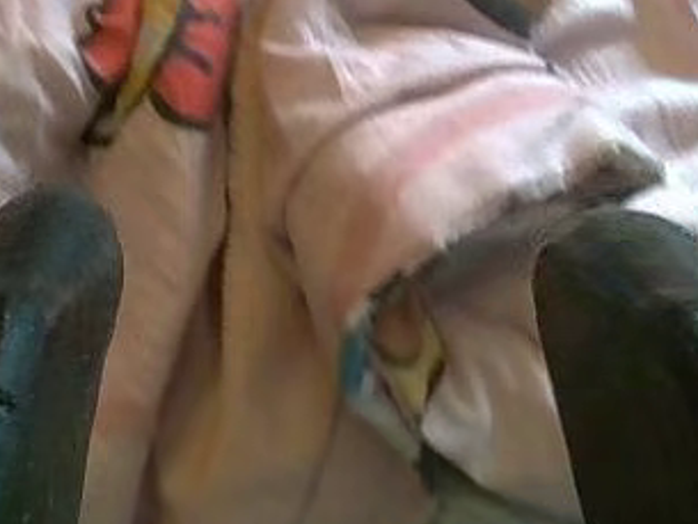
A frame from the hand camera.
- nearest pick (the spot at (177, 509), the spot at (387, 275)): The spot at (387, 275).
- distance from the spot at (177, 509) to the spot at (172, 229): 3.5 in.
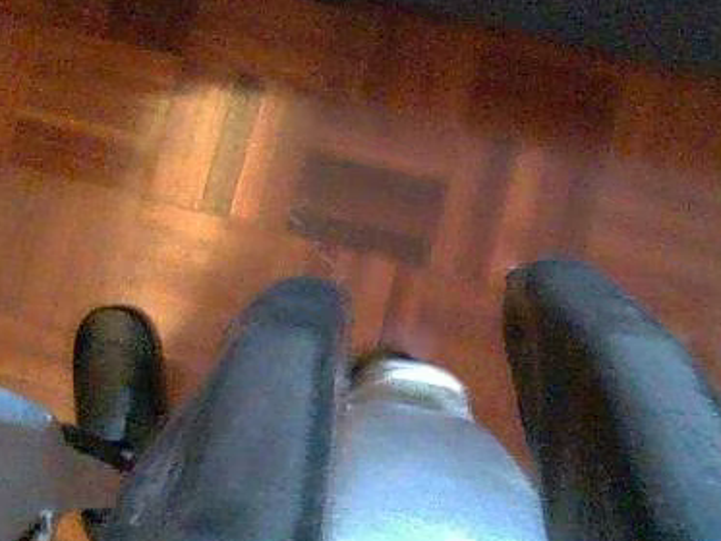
- distance from the spot at (323, 250) to the spot at (534, 234): 7.4 in.
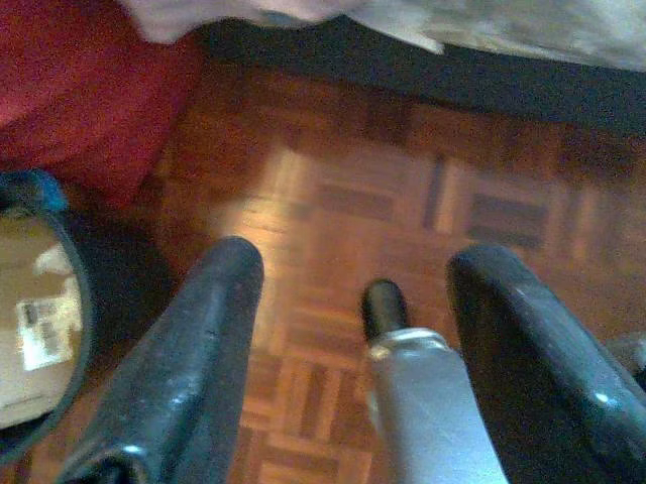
- distance from the spot at (550, 373) to the spot at (369, 264): 24.0 in.
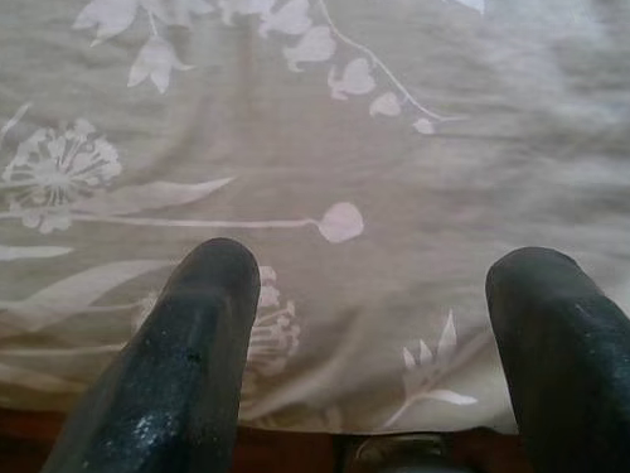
- distance from the spot at (43, 92) to the spot at (111, 58): 1.6 in.
